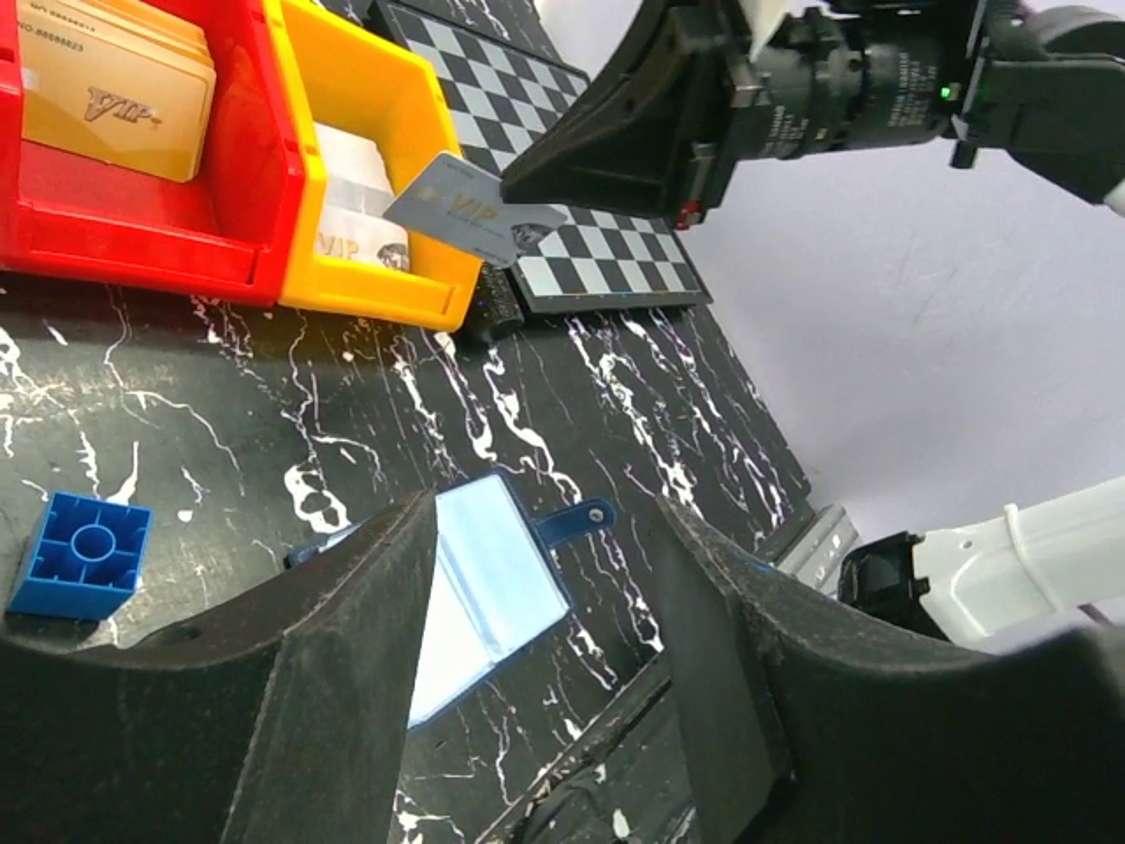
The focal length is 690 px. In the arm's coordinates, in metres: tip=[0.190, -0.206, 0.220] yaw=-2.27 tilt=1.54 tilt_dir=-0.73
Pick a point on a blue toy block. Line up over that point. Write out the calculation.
Blue toy block: at (79, 554)
Going straight down, the gripper lands at: (191, 707)
Gap right in the image ≈ -0.061 m
Gap up in the image ≈ 0.034 m
Image right, in the arm's axes = (cos(yaw), sin(yaw)) = (cos(-2.27), sin(-2.27)) = (-0.644, -0.765)
Image up, in the arm's axes = (-sin(yaw), cos(yaw)) = (0.765, -0.644)
Move = gap right · image right + gap up · image up = -0.061 · (-0.644, -0.765) + 0.034 · (0.765, -0.644) = (0.065, 0.025) m
Goal = tip + move = (0.190, -0.206) + (0.065, 0.025) = (0.255, -0.181) m
Length of the move = √(0.065² + 0.025²) = 0.070 m
Lined up before moving (within 0.02 m)? 0.070 ≥ 0.02, so no
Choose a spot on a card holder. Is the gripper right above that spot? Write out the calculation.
Card holder: at (484, 570)
Going straight down, the gripper lands at: (191, 707)
Gap right in the image ≈ 0.128 m
Gap up in the image ≈ 0.097 m
Image right, in the arm's axes = (cos(yaw), sin(yaw)) = (cos(-2.27), sin(-2.27)) = (-0.644, -0.765)
Image up, in the arm's axes = (-sin(yaw), cos(yaw)) = (0.765, -0.644)
Move = gap right · image right + gap up · image up = 0.128 · (-0.644, -0.765) + 0.097 · (0.765, -0.644) = (-0.008, -0.160) m
Goal = tip + move = (0.190, -0.206) + (-0.008, -0.160) = (0.182, -0.366) m
Length of the move = √((-0.008)² + (-0.160)²) = 0.160 m
Lined up (within 0.02 m)? 0.160 ≥ 0.02, so no
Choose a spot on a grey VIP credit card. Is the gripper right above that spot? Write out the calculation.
Grey VIP credit card: at (461, 210)
Going straight down, the gripper lands at: (191, 707)
Gap right in the image ≈ 0.022 m
Gap up in the image ≈ 0.224 m
Image right, in the arm's axes = (cos(yaw), sin(yaw)) = (cos(-2.27), sin(-2.27)) = (-0.644, -0.765)
Image up, in the arm's axes = (-sin(yaw), cos(yaw)) = (0.765, -0.644)
Move = gap right · image right + gap up · image up = 0.022 · (-0.644, -0.765) + 0.224 · (0.765, -0.644) = (0.157, -0.161) m
Goal = tip + move = (0.190, -0.206) + (0.157, -0.161) = (0.347, -0.367) m
Length of the move = √(0.157² + (-0.161)²) = 0.225 m
Lined up (within 0.02 m)? 0.225 ≥ 0.02, so no
